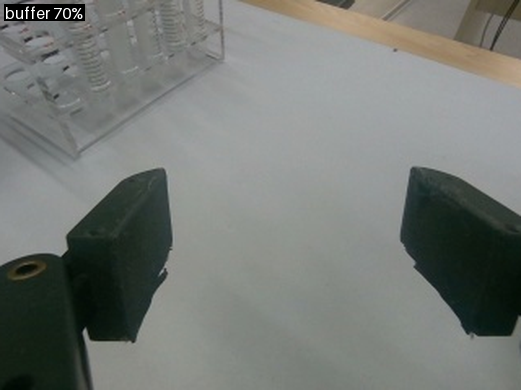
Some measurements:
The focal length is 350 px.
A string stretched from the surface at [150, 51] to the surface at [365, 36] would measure 248 millimeters.
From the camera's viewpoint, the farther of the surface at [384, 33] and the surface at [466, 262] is the surface at [384, 33].
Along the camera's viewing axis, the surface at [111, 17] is 211 millimeters out.
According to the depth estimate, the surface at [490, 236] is 73 millimeters from the camera.
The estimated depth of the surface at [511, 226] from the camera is 72 millimeters.
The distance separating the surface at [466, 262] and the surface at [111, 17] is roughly 226 millimeters.
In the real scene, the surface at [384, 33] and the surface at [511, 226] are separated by 382 millimeters, point to point.
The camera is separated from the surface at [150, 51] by 252 millimeters.
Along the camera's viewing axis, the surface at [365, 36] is 389 millimeters out.
